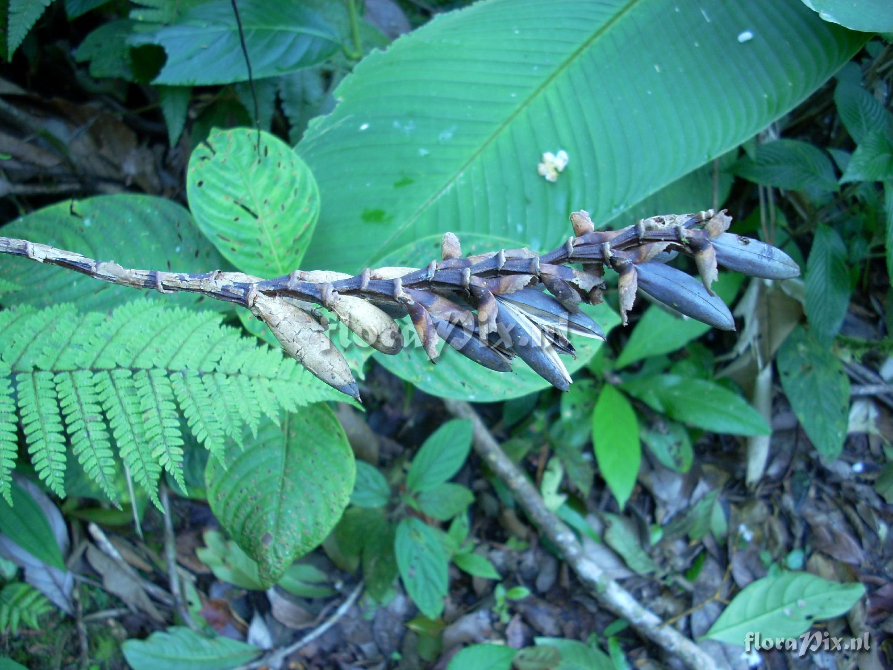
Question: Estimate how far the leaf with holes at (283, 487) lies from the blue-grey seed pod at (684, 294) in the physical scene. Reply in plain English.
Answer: Around 178 millimetres.

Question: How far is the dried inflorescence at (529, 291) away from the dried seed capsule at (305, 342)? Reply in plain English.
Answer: About 53 millimetres, straight-line.

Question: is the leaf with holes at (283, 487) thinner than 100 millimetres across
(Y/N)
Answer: Y

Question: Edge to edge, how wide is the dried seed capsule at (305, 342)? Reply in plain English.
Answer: Probably around 10 millimetres.

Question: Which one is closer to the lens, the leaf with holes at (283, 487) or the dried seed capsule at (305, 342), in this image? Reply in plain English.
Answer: I'd say the dried seed capsule.

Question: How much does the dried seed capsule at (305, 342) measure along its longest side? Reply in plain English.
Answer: It's 33 millimetres long.

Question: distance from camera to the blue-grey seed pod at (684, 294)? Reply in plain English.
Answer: The depth is 143 millimetres.

